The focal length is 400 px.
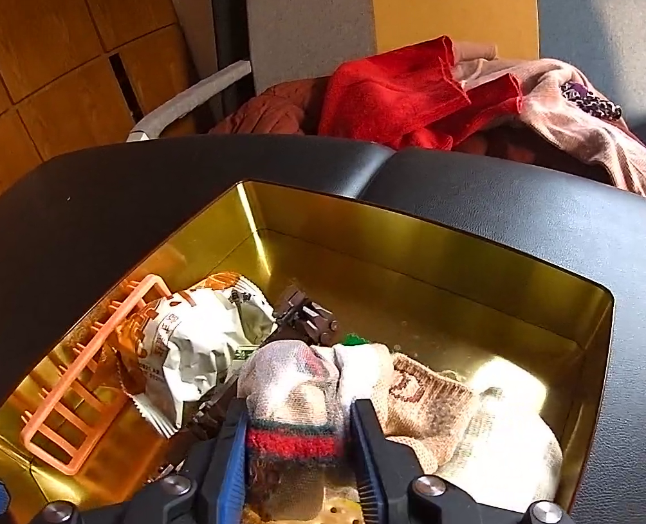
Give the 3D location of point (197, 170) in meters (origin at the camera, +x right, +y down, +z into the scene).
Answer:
(-0.160, -0.121, 0.486)

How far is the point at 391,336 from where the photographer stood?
242 millimetres

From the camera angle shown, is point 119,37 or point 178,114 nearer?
point 178,114

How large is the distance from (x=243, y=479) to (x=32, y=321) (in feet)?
1.20

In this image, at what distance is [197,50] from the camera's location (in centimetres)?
138.6

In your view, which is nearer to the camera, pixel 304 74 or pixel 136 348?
pixel 136 348

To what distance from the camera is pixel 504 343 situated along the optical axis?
0.22 metres

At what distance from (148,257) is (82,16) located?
1.25m

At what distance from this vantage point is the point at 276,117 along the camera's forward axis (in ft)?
2.40

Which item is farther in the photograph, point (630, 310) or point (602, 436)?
point (630, 310)

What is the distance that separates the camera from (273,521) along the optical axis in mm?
119

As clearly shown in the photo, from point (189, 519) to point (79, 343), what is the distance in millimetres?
197

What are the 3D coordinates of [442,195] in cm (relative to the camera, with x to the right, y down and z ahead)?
(11.1, -6.3, 35.4)

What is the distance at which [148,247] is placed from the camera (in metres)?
0.38

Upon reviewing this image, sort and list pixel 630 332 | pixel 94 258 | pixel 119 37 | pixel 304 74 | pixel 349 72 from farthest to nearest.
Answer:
pixel 119 37, pixel 304 74, pixel 349 72, pixel 94 258, pixel 630 332

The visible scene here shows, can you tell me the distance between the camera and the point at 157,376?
0.604 ft

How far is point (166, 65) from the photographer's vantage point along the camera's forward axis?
131.2 centimetres

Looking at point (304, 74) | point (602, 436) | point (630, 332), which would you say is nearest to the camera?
point (602, 436)

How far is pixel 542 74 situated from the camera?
50.4cm

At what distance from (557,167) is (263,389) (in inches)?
20.04

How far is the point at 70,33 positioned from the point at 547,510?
4.728 ft

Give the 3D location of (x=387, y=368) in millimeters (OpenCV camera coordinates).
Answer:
(23, 36, 132)

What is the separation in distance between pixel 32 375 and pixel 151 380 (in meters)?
0.09
